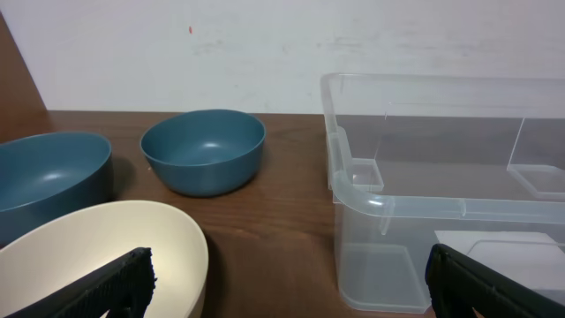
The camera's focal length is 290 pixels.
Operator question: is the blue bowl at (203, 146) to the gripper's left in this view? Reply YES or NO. YES
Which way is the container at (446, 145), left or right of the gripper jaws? right
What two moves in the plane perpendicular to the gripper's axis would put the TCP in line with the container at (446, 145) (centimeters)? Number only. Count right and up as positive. [23.9, -9.4]
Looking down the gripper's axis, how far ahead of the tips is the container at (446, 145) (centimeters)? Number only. 31.7
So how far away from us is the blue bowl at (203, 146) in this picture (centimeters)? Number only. 46.9
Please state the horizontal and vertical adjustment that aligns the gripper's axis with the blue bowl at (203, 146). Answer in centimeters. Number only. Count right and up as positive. [-13.3, -11.4]
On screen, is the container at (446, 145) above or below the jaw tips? above
